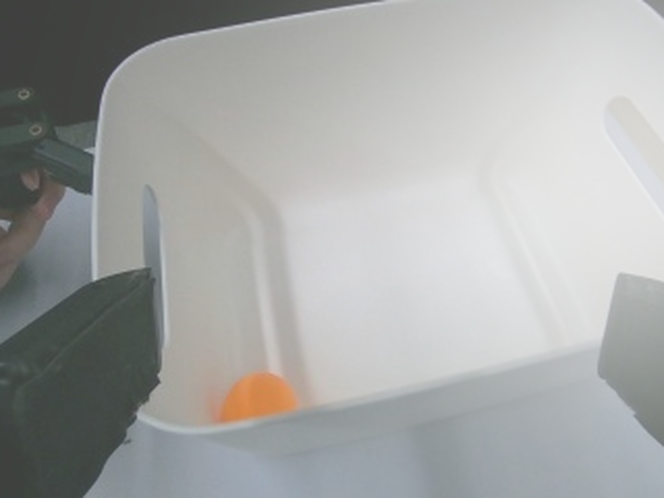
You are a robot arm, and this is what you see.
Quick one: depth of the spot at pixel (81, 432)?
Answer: 6.2 centimeters
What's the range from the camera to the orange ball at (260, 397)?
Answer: 25.3 centimeters
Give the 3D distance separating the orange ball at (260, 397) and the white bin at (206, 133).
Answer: 15.2 centimeters
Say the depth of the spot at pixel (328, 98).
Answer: 26.1 centimeters
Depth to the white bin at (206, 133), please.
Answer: 25.7 centimeters
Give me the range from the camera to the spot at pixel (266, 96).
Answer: 24.9 centimeters
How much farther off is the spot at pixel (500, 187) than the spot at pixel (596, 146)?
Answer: 7.2 centimeters
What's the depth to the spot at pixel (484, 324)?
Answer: 29.3 centimeters
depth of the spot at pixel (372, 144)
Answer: 30.0 centimeters
